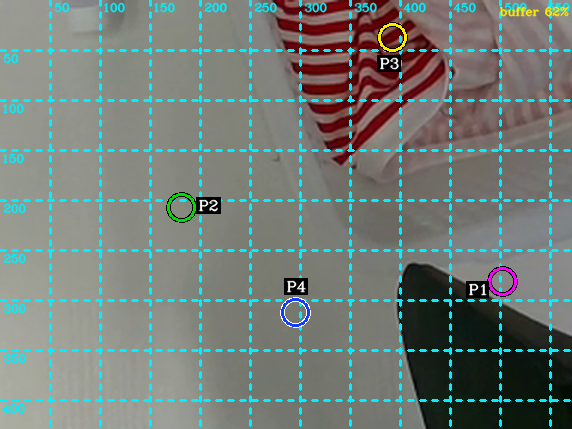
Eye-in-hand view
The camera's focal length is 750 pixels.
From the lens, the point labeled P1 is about 422 millimeters away.
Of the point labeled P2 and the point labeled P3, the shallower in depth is the point labeled P3.
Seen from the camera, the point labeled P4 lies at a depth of 415 millimeters.
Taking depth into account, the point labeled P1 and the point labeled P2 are 180 millimeters apart.
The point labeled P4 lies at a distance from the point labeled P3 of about 156 millimeters.
